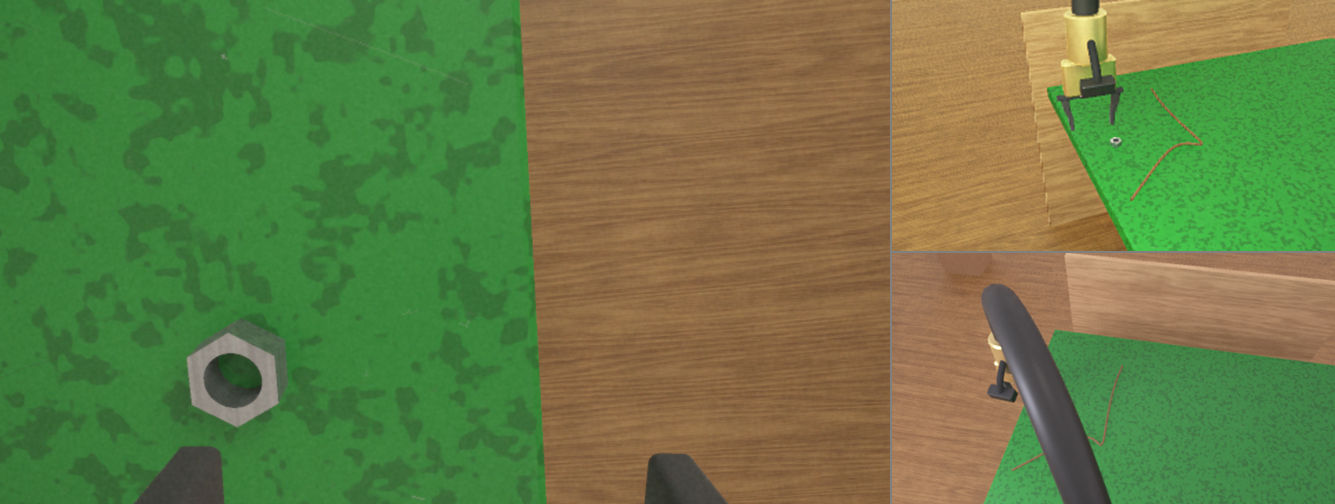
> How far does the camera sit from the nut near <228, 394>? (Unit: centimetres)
About 15.4 cm.
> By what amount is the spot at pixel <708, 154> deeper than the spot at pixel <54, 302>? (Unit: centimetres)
About 65.9 cm.
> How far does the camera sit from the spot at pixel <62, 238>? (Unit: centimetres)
About 15.0 cm.
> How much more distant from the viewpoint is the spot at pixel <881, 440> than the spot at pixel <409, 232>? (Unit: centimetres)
About 75.2 cm.
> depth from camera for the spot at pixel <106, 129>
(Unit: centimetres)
About 14.5 cm.
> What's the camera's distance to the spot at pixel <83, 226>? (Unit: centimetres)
About 15.0 cm.
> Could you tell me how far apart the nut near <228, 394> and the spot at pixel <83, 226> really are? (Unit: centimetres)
About 5.0 cm.
